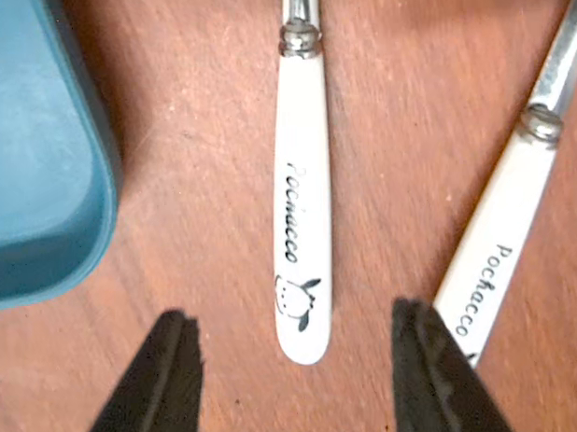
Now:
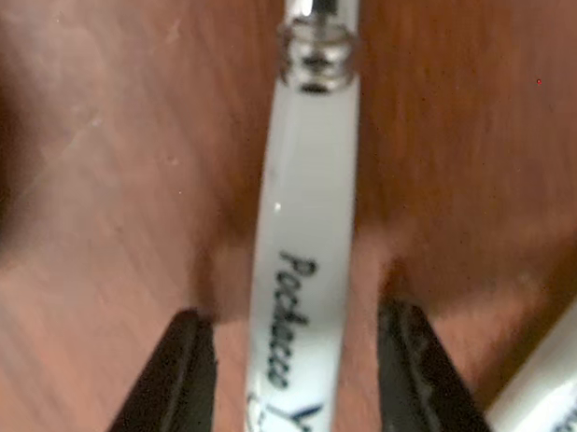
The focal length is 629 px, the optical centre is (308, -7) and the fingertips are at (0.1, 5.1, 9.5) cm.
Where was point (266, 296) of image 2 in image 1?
[281, 194]
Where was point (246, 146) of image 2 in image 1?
[267, 98]
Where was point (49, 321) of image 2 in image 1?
[151, 239]
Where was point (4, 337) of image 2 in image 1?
[122, 252]
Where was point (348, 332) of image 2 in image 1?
[334, 221]
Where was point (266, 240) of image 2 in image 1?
[279, 154]
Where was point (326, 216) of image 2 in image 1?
[311, 135]
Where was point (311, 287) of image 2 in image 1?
[307, 187]
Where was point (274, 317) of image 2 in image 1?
[286, 210]
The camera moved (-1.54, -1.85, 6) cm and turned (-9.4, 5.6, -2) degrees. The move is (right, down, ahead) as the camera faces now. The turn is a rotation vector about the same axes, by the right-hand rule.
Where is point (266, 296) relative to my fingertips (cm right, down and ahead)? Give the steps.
Match in image 1: (281, 194)
Lens distortion: small
With the camera's turn undone = (281, 194) rotated by (9.4, -5.6, 2) degrees = (216, 84)
Parallax in y = 84 − 296 = -212 px
Pixels from centre = 84 − (-7) = 91 px
Depth = (focal length × move down − pixels from centre × move ahead) ÷ parallax = (629 × (-1.85) − 91 × 6) ÷ (-212) = (-1163.65 − 546) ÷ (-212) = -1709.65 ÷ (-212) = 8.1 cm
Right of the camera ≈ -0.5 cm
Down from the camera ≈ 3.6 cm
From the fingertips = (right, down, depth) − fingertips = (-0.5, 3.6, 8.1) − (0.1, 5.1, 9.5) = (-0.6, -1.5, -1.4) cm
Would closing now pinch that exact spot? no
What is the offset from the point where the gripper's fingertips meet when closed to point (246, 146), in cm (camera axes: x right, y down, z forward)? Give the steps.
Match in image 1: (267, 98)
Lens distortion: small
With the camera's turn undone = (267, 98) rotated by (9.4, -5.6, 2) degrees = (204, -8)
Parallax in y = -8 − 146 = -154 px
Pixels from centre = -8 − (-7) = -1 px
Depth = (focal length × move down − pixels from centre × move ahead) ÷ parallax = (629 × (-1.85) − (-1) × 6) ÷ (-154) = (-1163.65 − (-6)) ÷ (-154) = -1157.65 ÷ (-154) = 7.5 cm
Right of the camera = (x − centre x) × depth ÷ focal length = (246 − 308) × 7.5 ÷ 629 = -0.7 cm
Down from the camera = (y − centre y) × depth ÷ focal length = (146 − (-7)) × 7.5 ÷ 629 = 1.8 cm
From the fingertips = (right, down, depth) − fingertips = (-0.7, 1.8, 7.5) − (0.1, 5.1, 9.5) = (-0.8, -3.3, -2.0) cm
Would closing now pinch that exact spot? no
